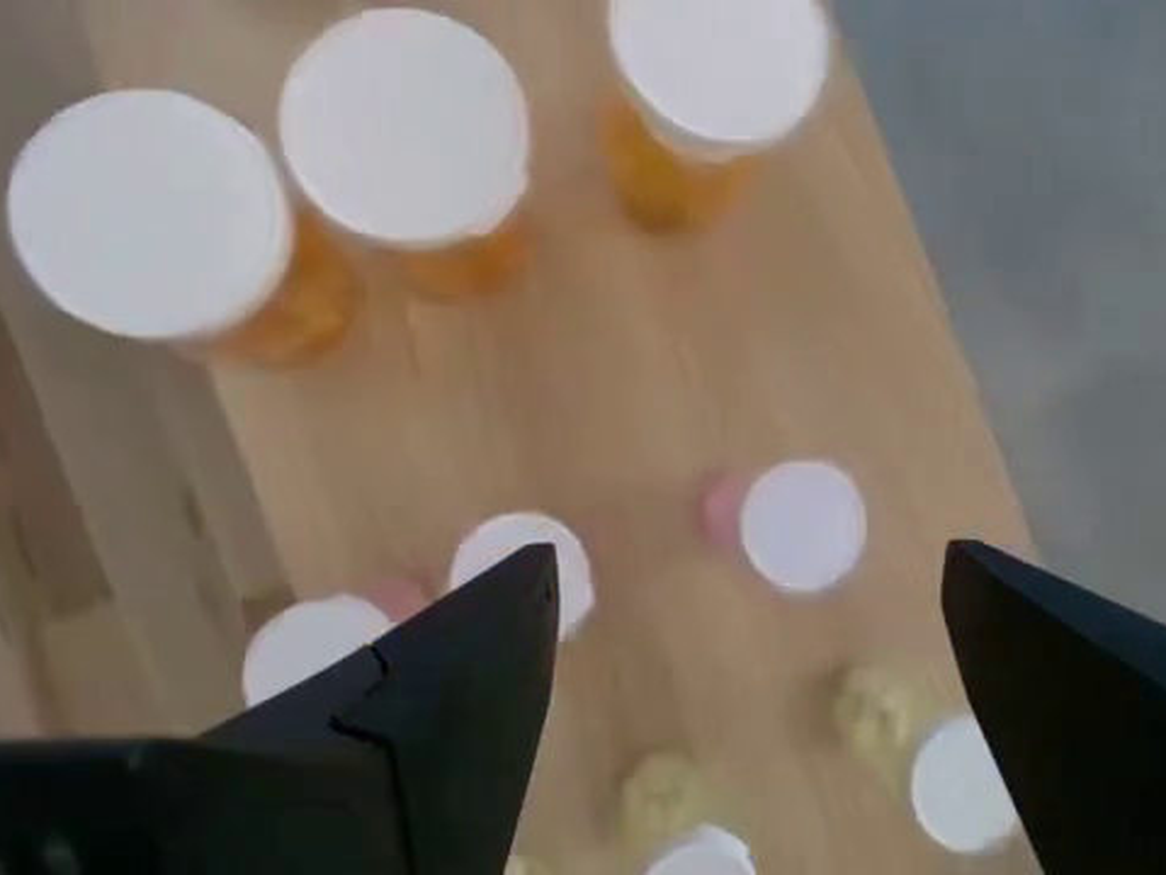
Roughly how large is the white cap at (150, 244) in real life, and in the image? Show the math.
Physical size ≈ 4.6 cm
Edge pixels: (150, 91), (150, 339)
Size in pixels = 339 − 91 = 248 px
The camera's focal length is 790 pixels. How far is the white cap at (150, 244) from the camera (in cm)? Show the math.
Depth = focal length × physical size / size in pixels = 790 × 4.6 / 248 = 14.7 cm
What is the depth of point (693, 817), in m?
0.215
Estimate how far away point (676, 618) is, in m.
0.216
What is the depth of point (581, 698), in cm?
21.2
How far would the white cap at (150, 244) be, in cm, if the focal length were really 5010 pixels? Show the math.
Depth = focal length × physical size / size in pixels = 5010 × 4.6 / 248 = 92.9 cm
